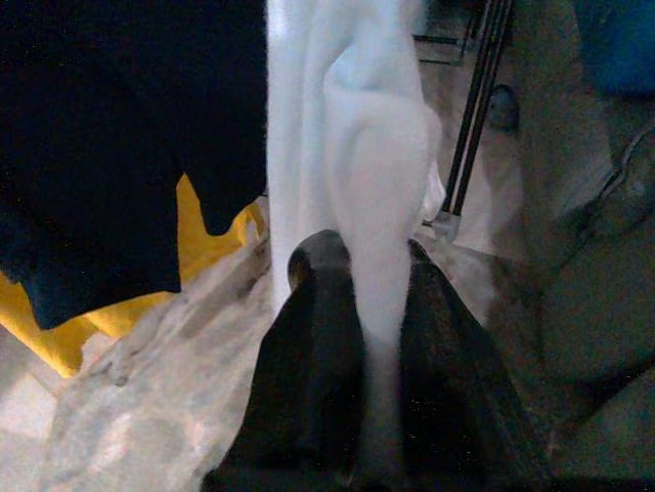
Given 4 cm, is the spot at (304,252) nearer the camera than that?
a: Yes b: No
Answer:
b
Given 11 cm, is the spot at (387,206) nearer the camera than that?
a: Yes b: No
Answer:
a
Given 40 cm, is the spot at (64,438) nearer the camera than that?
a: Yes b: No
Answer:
b
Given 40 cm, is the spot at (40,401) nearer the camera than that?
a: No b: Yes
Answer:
a
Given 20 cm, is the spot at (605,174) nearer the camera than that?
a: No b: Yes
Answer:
a
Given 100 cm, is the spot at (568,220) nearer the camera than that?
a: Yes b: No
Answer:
a
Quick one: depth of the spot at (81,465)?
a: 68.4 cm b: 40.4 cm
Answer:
a
